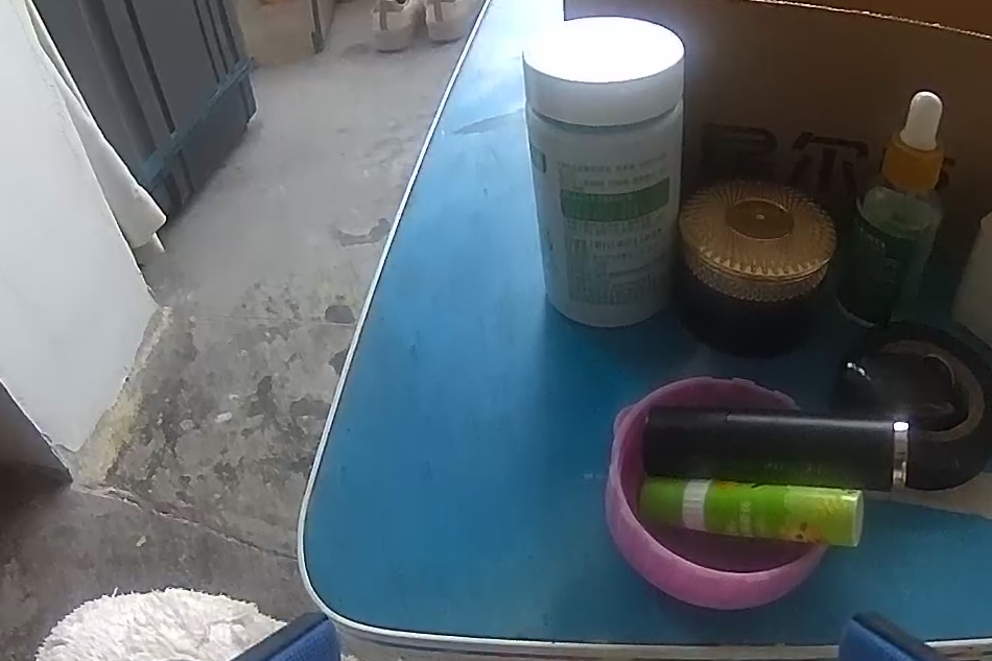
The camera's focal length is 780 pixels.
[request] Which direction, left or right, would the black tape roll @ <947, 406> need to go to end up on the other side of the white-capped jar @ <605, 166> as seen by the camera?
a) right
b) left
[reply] b
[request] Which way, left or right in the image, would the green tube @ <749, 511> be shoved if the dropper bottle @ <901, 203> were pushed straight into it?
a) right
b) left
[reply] b
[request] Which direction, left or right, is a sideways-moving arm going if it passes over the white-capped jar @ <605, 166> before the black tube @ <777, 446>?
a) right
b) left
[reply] a
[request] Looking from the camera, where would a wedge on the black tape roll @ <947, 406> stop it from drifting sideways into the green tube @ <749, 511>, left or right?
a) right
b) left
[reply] b
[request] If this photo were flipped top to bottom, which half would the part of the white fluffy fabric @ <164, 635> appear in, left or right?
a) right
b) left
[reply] b
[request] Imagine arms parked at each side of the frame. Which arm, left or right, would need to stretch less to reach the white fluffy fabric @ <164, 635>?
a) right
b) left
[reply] b
